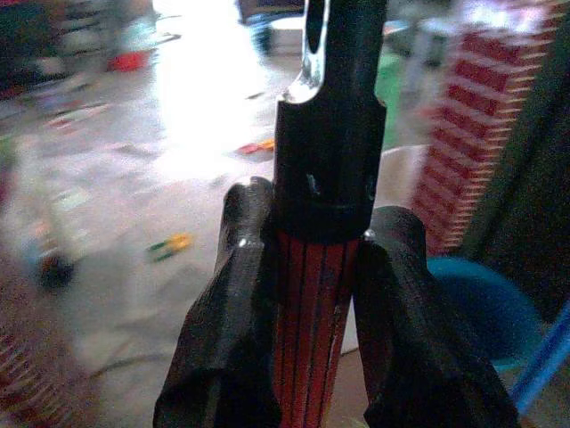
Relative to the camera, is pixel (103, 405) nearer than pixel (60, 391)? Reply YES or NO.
NO
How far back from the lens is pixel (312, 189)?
7.0 cm
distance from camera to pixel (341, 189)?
7.0 cm
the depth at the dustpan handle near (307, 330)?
9.2 cm
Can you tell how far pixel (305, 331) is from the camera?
9.2 cm
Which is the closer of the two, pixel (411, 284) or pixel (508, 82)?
pixel (411, 284)
